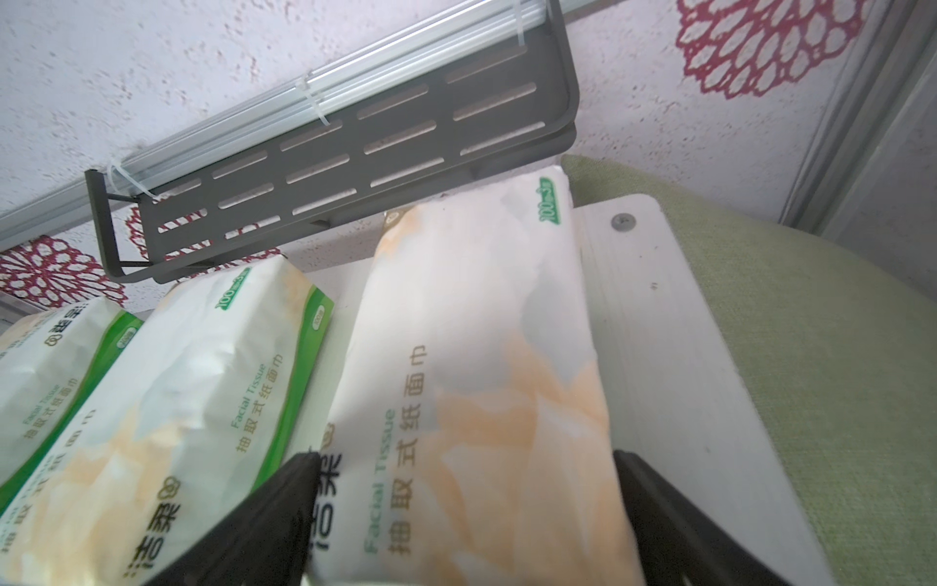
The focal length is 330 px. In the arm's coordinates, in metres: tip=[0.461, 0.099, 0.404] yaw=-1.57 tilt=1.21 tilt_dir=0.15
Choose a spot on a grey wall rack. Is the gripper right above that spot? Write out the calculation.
Grey wall rack: pixel (483, 116)
Where the gripper would land: (466, 474)
Gap right in the image ≈ 0.005 m
Gap up in the image ≈ 0.267 m
Image right, in the arm's axes = (cos(yaw), sin(yaw)) = (cos(-1.57), sin(-1.57)) = (0.001, -1.000)
Image up, in the arm's axes = (-sin(yaw), cos(yaw)) = (1.000, 0.001)
Move = gap right × image right + gap up × image up = 0.005 × (0.001, -1.000) + 0.267 × (1.000, 0.001) = (0.267, -0.005) m
New position = tip + move = (0.461, 0.099) + (0.267, -0.005) = (0.728, 0.094) m
Distance to move = √(0.267² + (-0.005)²) = 0.267 m
Lined up (within 0.02 m)? 0.267 ≥ 0.02, so no
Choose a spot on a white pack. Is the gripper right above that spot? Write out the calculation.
White pack: pixel (486, 287)
Where the gripper would land: (466, 474)
Gap right in the image ≈ 0.014 m
Gap up in the image ≈ 0.046 m
Image right, in the arm's axes = (cos(yaw), sin(yaw)) = (cos(-1.57), sin(-1.57)) = (0.001, -1.000)
Image up, in the arm's axes = (-sin(yaw), cos(yaw)) = (1.000, 0.001)
Move = gap right × image right + gap up × image up = 0.014 × (0.001, -1.000) + 0.046 × (1.000, 0.001) = (0.046, -0.014) m
New position = tip + move = (0.461, 0.099) + (0.046, -0.014) = (0.507, 0.085) m
Distance to move = √(0.046² + (-0.014)²) = 0.048 m
Lined up (within 0.02 m)? 0.048 ≥ 0.02, so no
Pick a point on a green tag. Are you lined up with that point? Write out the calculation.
Green tag: pixel (548, 208)
Where the gripper would land: (466, 474)
Gap right in the image ≈ 0.039 m
Gap up in the image ≈ 0.077 m
Image right, in the arm's axes = (cos(yaw), sin(yaw)) = (cos(-1.57), sin(-1.57)) = (0.001, -1.000)
Image up, in the arm's axes = (-sin(yaw), cos(yaw)) = (1.000, 0.001)
Move = gap right × image right + gap up × image up = 0.039 × (0.001, -1.000) + 0.077 × (1.000, 0.001) = (0.077, -0.039) m
New position = tip + move = (0.461, 0.099) + (0.077, -0.039) = (0.538, 0.060) m
Distance to move = √(0.077² + (-0.039)²) = 0.086 m
Lined up (within 0.02 m)? 0.086 ≥ 0.02, so no
